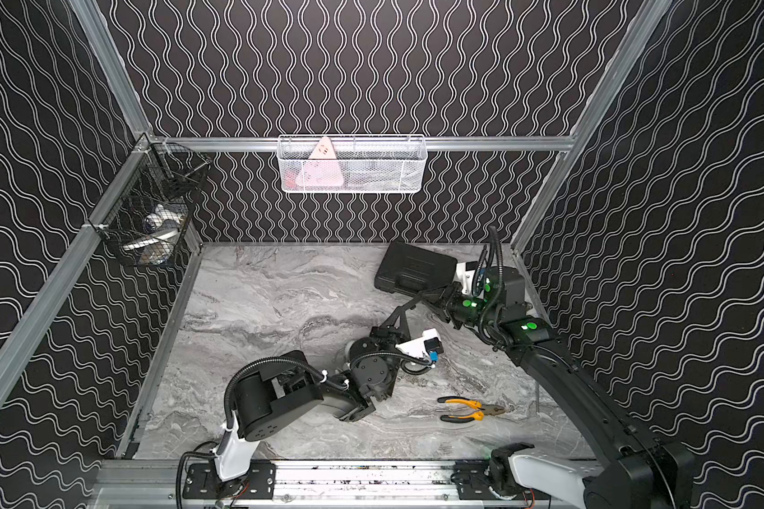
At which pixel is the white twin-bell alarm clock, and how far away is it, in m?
(372, 373), 0.635 m
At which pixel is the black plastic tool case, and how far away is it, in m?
(405, 269), 1.090 m
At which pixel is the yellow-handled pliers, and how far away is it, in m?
(481, 409), 0.858 m
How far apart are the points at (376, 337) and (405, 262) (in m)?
0.45
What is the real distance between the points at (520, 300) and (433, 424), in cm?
41.8
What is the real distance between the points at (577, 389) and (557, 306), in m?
0.66
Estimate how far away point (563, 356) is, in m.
0.52
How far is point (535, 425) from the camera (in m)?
0.84
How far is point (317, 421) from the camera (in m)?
0.85
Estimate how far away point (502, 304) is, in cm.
60.2
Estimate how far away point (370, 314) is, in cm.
104.8
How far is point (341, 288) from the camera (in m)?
1.11
